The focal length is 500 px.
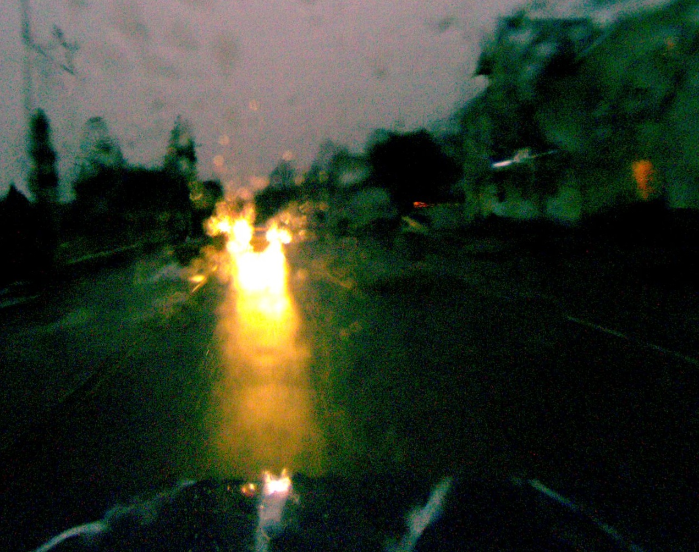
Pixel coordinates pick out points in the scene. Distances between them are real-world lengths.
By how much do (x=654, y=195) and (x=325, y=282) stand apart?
21.2 meters

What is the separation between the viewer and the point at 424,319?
8748mm

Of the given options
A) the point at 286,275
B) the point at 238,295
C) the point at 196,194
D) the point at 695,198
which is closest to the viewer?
the point at 238,295

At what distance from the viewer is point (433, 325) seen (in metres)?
8.23

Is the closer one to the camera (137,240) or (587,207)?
(137,240)

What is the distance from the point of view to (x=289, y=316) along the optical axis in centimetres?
898

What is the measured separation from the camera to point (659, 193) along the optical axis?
27.4 metres

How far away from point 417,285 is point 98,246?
434 inches

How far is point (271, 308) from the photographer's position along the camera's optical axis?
989 centimetres

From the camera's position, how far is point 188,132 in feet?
204

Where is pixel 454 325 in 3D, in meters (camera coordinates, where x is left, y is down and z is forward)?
(-1.54, 0.75, 8.25)

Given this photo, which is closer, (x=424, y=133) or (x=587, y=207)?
(x=587, y=207)

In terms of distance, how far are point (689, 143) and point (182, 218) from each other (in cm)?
3485

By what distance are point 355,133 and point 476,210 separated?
24.2 m

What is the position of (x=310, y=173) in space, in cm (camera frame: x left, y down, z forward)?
(478, -1147, 5516)

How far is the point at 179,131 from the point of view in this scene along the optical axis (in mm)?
61435

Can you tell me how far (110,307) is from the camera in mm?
9798

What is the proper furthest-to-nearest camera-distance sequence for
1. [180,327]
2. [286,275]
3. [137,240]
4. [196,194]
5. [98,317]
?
[196,194], [137,240], [286,275], [98,317], [180,327]

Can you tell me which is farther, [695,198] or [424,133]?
[424,133]

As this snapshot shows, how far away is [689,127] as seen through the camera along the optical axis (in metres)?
20.2

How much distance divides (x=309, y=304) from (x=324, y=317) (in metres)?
1.42

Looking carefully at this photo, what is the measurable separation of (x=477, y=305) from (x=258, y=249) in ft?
67.6

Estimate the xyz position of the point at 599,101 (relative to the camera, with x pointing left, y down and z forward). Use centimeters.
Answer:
(-1200, -865, 2603)
